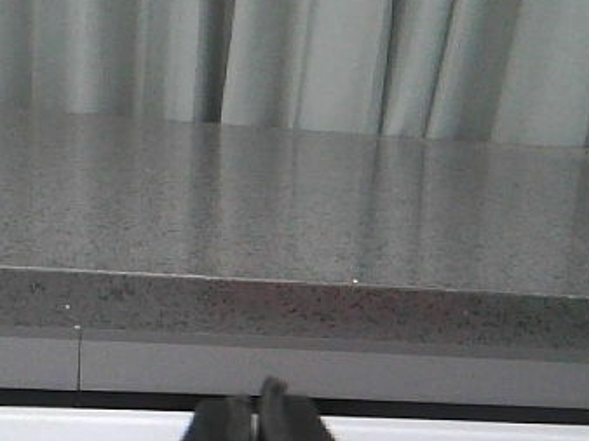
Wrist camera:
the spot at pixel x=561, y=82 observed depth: 112.1 cm.
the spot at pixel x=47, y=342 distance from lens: 55.2 cm.
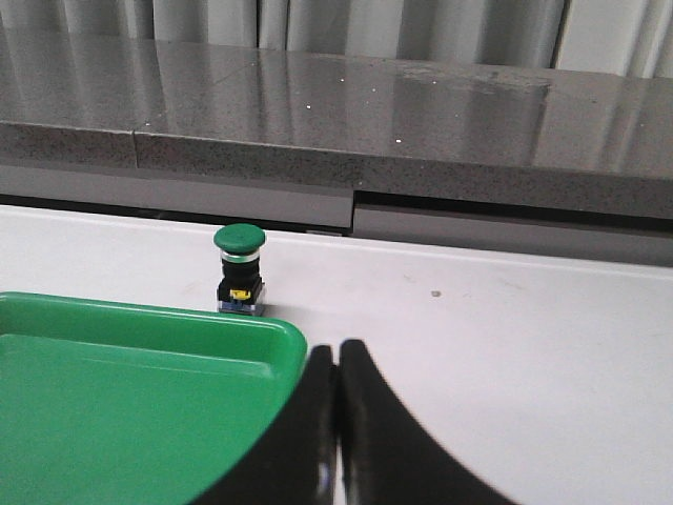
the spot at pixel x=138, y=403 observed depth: 33.5 cm.
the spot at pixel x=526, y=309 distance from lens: 45.3 cm.
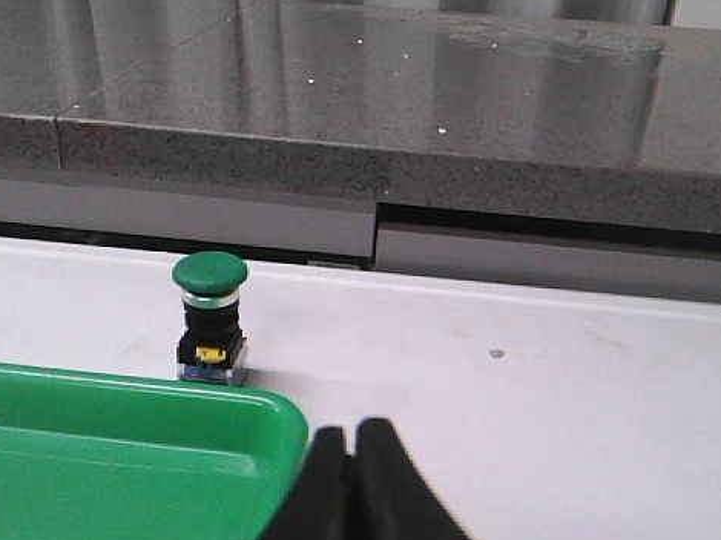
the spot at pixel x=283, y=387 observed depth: 42.7 cm.
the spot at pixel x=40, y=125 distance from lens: 51.7 cm.
